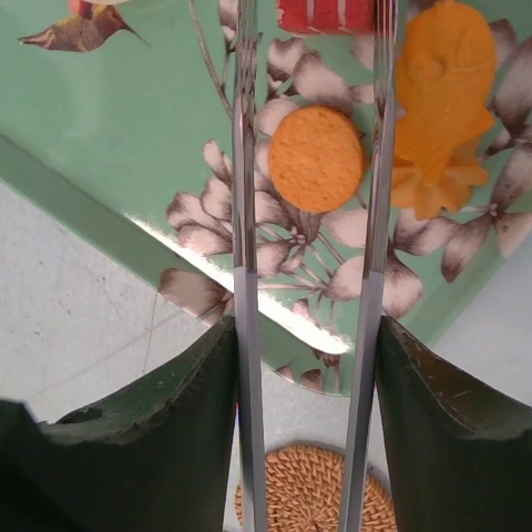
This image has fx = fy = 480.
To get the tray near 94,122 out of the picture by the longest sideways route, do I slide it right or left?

right

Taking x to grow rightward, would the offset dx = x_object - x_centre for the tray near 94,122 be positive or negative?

negative

